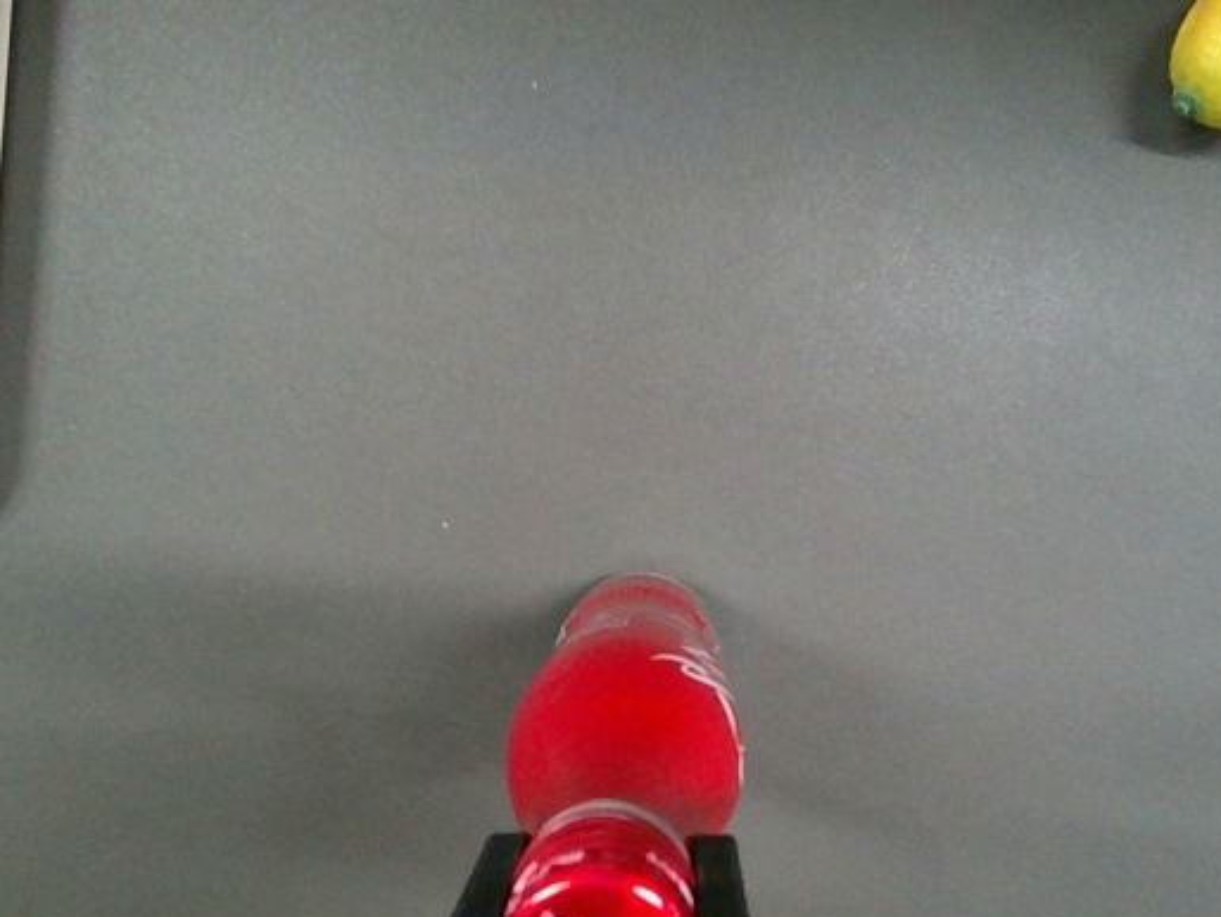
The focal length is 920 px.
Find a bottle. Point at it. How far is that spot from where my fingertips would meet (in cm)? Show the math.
Where the fingertips would meet: pixel (599, 885), depth ≈ 15.5 cm
Bottle: pixel (628, 735), depth ≈ 17.7 cm
Forward = object depth − fingertip depth = 17.7 − 15.5 = 2.2 cm
Right of the fingertips ≈ 0.4 cm
Down from the fingertips ≈ -2.2 cm
Total distance = √(forward² + right² + down²) = √(2.2² + 0.4² + (-2.2)²) = 3.1 cm
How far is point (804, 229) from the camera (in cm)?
29.6
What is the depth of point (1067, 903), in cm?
33.2
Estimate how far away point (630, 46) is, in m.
0.287
